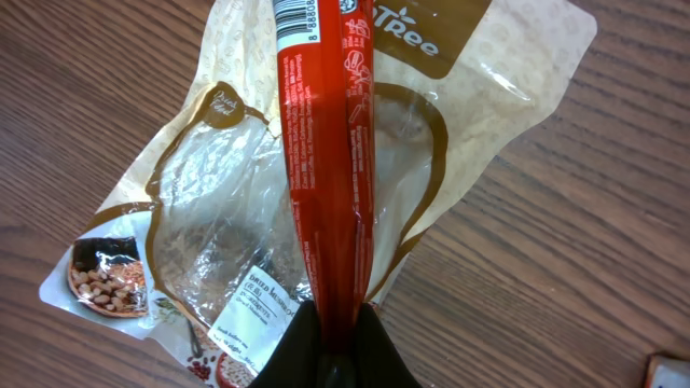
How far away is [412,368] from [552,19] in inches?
6.63

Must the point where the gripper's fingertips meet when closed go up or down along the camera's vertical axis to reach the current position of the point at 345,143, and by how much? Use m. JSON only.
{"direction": "up", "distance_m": 0.048}

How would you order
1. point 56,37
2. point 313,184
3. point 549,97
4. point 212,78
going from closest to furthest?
point 313,184
point 549,97
point 212,78
point 56,37

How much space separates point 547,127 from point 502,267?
0.065m

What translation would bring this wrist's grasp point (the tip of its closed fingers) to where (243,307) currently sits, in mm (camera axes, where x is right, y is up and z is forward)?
(-43, -15, 56)

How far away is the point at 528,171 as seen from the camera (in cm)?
15.5

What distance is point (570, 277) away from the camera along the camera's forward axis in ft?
0.510

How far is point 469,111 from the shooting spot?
139 millimetres

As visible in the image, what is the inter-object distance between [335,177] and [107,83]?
0.162 meters

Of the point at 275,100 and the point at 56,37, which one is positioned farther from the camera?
the point at 56,37

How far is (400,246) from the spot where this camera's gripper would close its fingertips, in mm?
69

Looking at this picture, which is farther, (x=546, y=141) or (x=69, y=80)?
(x=69, y=80)

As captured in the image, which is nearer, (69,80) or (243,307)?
(243,307)

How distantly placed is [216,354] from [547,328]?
0.494ft

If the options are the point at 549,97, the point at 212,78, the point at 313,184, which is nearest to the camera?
the point at 313,184

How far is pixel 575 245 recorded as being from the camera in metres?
0.154

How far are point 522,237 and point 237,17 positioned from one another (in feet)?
0.527

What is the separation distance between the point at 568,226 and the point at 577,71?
67 millimetres

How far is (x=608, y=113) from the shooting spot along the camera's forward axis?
5.83 inches

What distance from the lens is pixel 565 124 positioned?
0.495ft

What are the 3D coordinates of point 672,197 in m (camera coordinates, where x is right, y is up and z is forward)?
(0.140, -0.002, 0.147)

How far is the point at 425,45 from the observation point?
136 mm

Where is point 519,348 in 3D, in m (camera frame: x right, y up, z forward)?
(0.082, -0.073, 0.161)

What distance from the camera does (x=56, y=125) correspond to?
0.620ft

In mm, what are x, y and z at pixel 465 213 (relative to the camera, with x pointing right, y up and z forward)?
(56, -10, 160)

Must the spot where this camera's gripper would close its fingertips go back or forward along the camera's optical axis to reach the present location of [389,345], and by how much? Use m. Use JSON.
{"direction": "back", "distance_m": 0.026}

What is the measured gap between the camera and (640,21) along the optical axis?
5.65 inches
